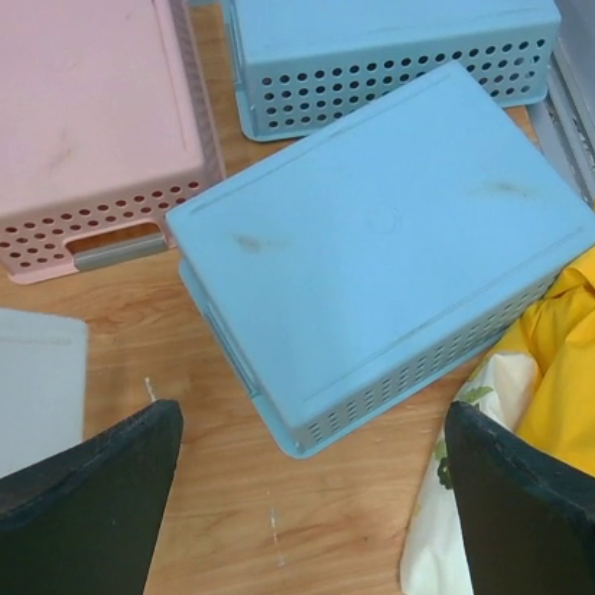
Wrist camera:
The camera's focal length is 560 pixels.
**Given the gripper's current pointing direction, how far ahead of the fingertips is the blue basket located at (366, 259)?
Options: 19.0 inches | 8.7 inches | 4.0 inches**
8.7 inches

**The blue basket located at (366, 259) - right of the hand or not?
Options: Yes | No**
Yes

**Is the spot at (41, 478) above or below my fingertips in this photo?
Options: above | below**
below

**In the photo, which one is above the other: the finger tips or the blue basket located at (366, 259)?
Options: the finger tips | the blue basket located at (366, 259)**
the blue basket located at (366, 259)

